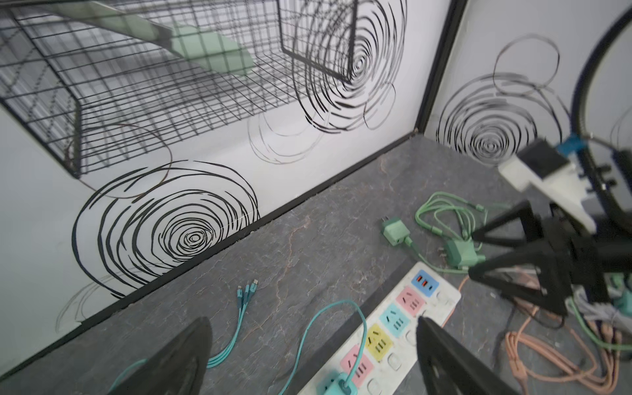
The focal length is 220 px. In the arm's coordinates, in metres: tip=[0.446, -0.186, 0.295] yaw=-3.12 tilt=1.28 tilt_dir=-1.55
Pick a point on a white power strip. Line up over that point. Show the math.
White power strip: pixel (424, 295)
Spot straight below the gripper: below the image
Offset right in the image ≈ 0.181 m
Offset up in the image ≈ 0.125 m
Image right, in the arm's axes = (cos(yaw), sin(yaw)) = (cos(-3.12), sin(-3.12)) = (-1.000, -0.022)
Image up, in the arm's axes = (-sin(yaw), cos(yaw)) = (0.022, -1.000)
Move = offset right · image right + offset up · image up = 0.181 · (-1.000, -0.022) + 0.125 · (0.022, -1.000) = (-0.178, -0.129) m
Goal = tip + move = (0.446, -0.186) + (-0.178, -0.129) = (0.268, -0.315) m
Length of the move = √((-0.178)² + (-0.129)²) = 0.220 m
Already lined up (within 0.02 m)? 0.220 ≥ 0.02, so no
